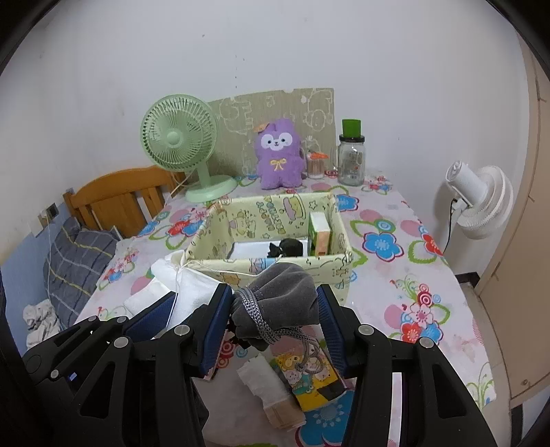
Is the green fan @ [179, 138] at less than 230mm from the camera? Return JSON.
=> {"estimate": false}
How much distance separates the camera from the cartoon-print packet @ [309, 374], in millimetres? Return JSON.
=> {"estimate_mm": 179}
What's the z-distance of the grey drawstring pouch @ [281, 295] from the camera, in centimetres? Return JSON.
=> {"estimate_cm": 10.9}
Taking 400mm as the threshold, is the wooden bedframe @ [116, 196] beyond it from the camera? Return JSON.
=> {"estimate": true}
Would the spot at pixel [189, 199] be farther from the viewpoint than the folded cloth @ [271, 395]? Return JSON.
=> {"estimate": true}
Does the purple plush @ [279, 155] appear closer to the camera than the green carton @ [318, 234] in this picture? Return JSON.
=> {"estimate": false}
